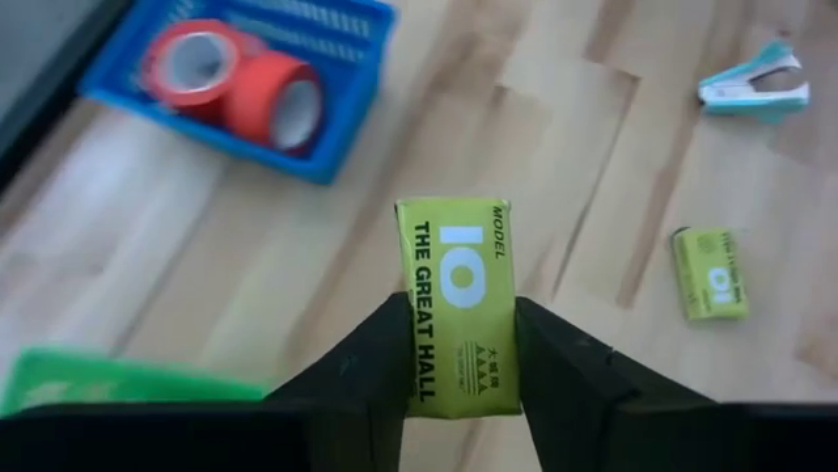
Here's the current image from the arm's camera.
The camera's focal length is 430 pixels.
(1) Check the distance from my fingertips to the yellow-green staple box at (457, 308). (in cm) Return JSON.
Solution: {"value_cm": 1.2}
